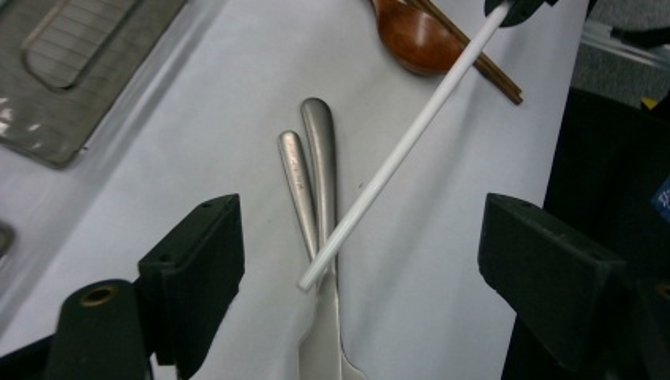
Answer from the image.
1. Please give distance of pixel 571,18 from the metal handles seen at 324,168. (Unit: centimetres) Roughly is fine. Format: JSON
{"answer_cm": 22}
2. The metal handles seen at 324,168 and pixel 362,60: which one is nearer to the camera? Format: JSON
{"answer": "metal handles seen at 324,168"}
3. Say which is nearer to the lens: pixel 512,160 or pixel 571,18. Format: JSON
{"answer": "pixel 512,160"}
